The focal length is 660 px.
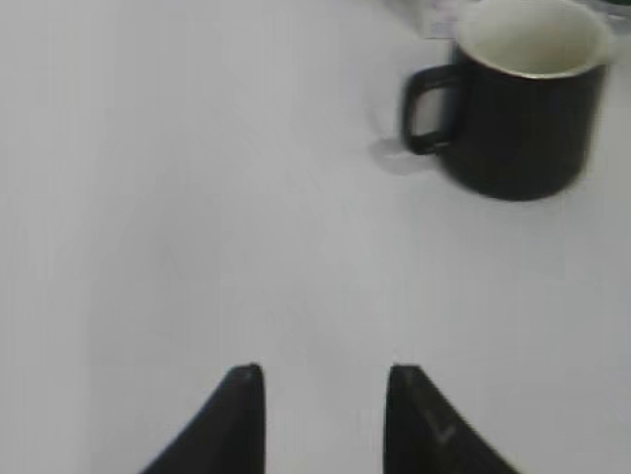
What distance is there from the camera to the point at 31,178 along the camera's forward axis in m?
0.414

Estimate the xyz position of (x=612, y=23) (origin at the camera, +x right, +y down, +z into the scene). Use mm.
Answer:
(216, -155, 487)

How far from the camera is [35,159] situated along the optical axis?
0.426 m

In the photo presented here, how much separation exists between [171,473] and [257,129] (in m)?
0.371

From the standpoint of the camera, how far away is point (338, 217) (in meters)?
0.380

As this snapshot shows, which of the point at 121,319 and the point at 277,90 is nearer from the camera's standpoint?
the point at 121,319

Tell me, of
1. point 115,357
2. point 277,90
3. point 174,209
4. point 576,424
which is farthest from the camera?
point 277,90

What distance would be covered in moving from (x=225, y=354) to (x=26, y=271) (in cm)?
12.8

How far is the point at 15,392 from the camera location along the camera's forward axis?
0.313 m

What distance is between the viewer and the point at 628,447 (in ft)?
0.931

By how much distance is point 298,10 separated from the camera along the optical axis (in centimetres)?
53.7

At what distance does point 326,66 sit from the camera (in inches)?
19.03

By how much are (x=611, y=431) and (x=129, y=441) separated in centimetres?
21.0

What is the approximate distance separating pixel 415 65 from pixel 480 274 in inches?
7.67

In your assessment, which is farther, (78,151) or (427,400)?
(78,151)

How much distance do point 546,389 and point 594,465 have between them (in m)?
0.037

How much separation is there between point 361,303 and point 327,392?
0.053 metres

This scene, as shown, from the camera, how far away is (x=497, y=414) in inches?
11.67

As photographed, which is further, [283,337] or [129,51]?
[129,51]

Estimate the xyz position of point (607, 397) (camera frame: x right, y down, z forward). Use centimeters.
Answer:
(13.0, 7.2, 30.0)

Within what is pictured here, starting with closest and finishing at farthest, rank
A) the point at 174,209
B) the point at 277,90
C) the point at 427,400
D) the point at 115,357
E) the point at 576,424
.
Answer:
the point at 427,400 < the point at 576,424 < the point at 115,357 < the point at 174,209 < the point at 277,90

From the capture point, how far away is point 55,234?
1.249 ft

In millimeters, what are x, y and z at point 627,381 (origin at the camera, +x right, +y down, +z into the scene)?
(141, 66, 304)
